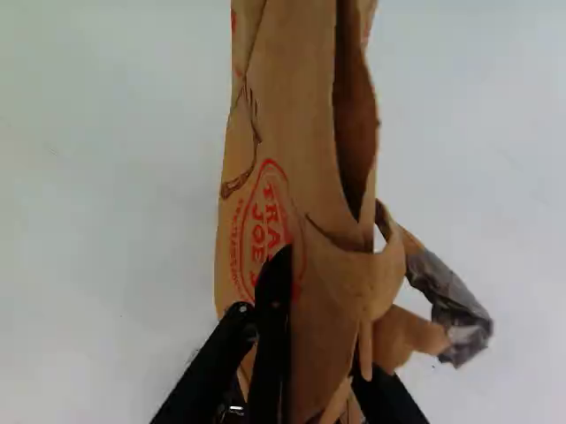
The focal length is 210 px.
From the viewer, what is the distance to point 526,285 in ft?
2.06

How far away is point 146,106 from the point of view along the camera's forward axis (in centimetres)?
53.6

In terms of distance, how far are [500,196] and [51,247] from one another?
4.296 feet

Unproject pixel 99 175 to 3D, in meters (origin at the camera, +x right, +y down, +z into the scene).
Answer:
(-0.524, -0.127, 0.570)

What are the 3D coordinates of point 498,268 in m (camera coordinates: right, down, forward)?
(0.624, 0.140, 0.617)

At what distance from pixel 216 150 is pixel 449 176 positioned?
2.076 feet

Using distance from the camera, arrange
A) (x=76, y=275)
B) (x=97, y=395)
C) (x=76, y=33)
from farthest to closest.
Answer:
(x=97, y=395)
(x=76, y=275)
(x=76, y=33)

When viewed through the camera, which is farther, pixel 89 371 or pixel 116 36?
pixel 89 371

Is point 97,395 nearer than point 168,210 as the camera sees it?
No

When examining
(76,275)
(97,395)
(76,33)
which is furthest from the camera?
(97,395)

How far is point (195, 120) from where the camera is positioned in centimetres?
54.3

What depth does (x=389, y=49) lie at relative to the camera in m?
0.51

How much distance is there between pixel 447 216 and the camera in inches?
23.18

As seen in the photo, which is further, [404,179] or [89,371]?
[89,371]

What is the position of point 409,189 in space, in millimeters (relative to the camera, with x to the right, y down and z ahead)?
(324, -88, 575)

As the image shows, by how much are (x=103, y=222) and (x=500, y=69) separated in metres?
1.14

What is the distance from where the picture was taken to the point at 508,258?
0.61 metres

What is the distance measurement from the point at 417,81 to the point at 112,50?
0.77m

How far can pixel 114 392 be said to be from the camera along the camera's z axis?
0.71 meters

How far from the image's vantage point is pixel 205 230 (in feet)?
1.97

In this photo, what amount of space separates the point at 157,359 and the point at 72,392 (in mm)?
382

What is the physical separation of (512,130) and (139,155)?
999mm

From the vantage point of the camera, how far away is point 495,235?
1.959 ft
